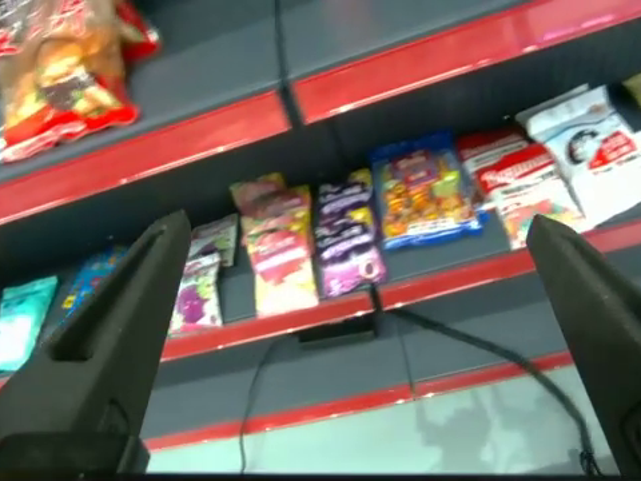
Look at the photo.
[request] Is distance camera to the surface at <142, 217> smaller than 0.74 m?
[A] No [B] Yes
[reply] A
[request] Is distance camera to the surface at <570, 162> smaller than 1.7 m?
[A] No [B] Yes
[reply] B
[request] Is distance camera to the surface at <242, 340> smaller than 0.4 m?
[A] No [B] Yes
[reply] A
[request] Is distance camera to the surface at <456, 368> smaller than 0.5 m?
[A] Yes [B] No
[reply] B
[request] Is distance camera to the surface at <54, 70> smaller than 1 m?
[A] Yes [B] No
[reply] A
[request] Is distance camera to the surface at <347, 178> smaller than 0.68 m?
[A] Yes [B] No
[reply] B
